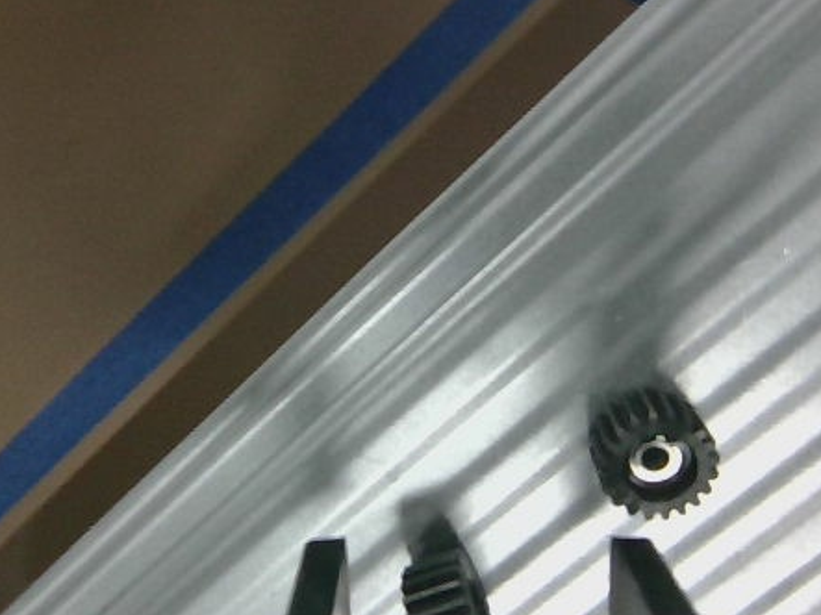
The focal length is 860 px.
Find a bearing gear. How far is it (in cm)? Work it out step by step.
Position in the image: (655, 454)
Edges: (632, 392), (673, 509)
Apparent size = √((673 − 632)² + (509 − 392)²) = 124 px
True size ≈ 2.2 cm
Depth = focal length × true size / apparent size = 860 × 2.2 / 124 = 15.3 cm
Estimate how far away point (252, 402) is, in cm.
16.2
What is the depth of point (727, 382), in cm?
16.0
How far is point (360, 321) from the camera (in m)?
0.161
